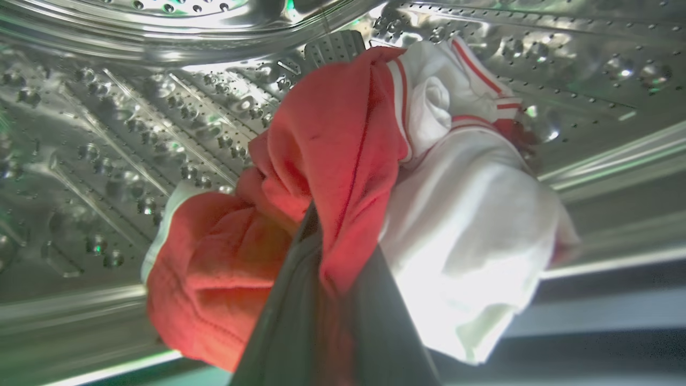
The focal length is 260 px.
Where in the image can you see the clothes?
(343, 134)

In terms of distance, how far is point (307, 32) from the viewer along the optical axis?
0.31m

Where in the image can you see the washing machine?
[124,139]

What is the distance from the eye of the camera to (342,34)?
0.31 metres
